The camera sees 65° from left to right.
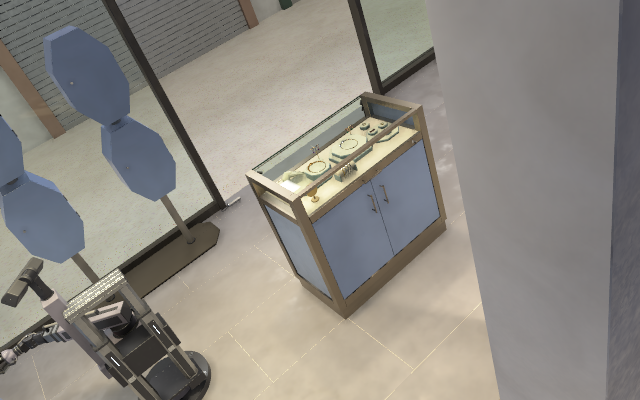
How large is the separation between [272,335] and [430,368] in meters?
1.060

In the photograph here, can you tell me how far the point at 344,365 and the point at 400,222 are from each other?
938mm

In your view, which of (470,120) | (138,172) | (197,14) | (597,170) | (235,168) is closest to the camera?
(597,170)

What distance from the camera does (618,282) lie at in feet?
4.596

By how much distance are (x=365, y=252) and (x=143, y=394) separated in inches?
59.56

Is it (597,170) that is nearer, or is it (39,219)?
(597,170)

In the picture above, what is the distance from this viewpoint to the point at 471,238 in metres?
1.766

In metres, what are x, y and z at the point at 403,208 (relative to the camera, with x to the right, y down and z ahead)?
(0.526, 0.054, 3.167)

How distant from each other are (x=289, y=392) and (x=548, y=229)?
6.485 feet

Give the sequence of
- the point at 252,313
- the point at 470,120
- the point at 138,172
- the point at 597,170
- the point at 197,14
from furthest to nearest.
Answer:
the point at 197,14 → the point at 138,172 → the point at 252,313 → the point at 470,120 → the point at 597,170

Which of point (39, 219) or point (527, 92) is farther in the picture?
point (39, 219)

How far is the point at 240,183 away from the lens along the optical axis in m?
4.926

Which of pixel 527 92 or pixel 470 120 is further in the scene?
pixel 470 120

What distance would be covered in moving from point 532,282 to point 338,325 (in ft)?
5.643

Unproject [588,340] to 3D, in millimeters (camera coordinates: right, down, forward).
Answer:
(851, 445, 1592)

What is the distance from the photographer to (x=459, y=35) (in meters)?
1.268

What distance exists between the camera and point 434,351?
9.247 ft

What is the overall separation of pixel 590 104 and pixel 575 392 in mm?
1218

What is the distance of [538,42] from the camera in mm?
1107

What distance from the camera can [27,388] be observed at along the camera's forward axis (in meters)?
3.613

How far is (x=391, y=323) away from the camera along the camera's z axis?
3059 millimetres

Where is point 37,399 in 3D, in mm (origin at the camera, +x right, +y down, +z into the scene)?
(-1964, 1387, 3496)

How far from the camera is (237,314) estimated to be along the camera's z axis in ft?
11.587
